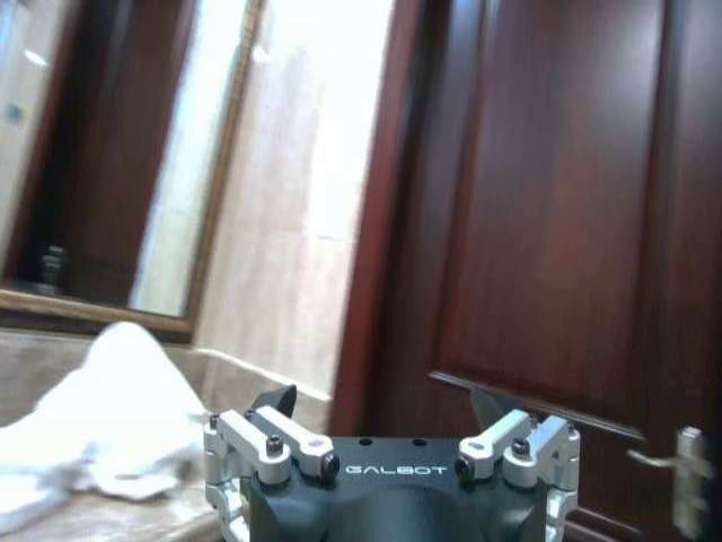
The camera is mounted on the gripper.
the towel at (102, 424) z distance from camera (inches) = 20
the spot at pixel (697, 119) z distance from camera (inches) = 30
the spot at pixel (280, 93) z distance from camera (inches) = 41
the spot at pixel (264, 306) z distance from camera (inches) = 37
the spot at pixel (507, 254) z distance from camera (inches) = 33
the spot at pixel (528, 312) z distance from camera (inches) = 32
